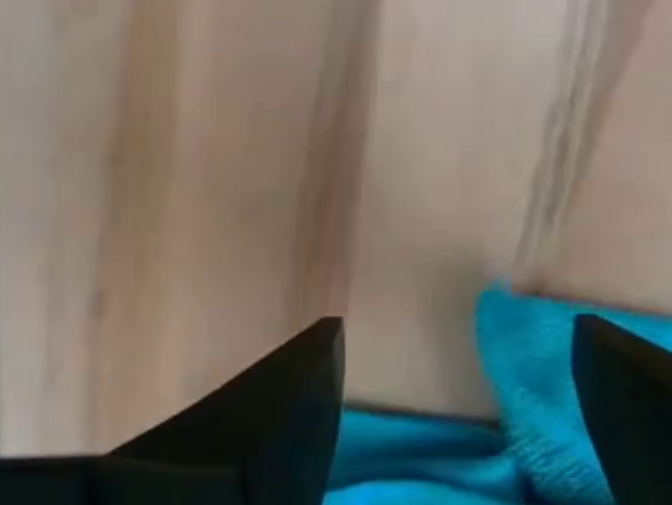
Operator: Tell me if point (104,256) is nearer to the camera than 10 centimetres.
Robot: No
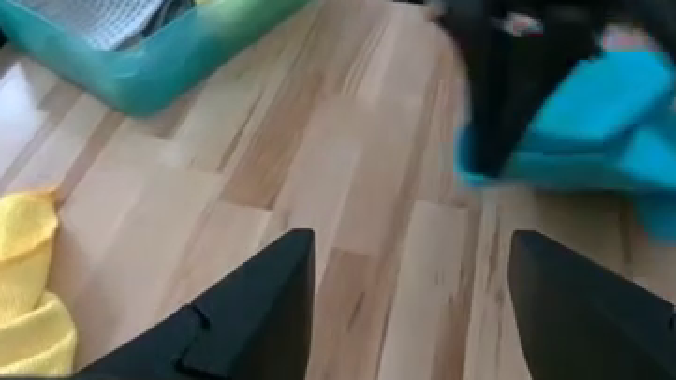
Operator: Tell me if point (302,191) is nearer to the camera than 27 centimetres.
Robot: No
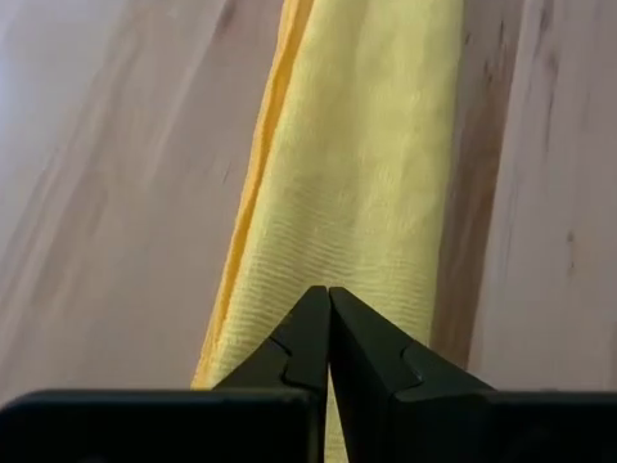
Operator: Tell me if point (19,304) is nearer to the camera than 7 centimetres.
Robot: No
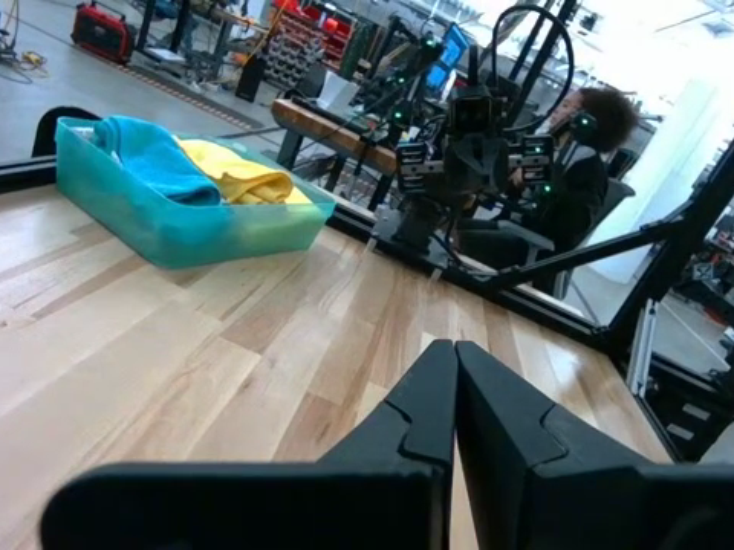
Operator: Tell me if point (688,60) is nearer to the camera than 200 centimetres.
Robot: No
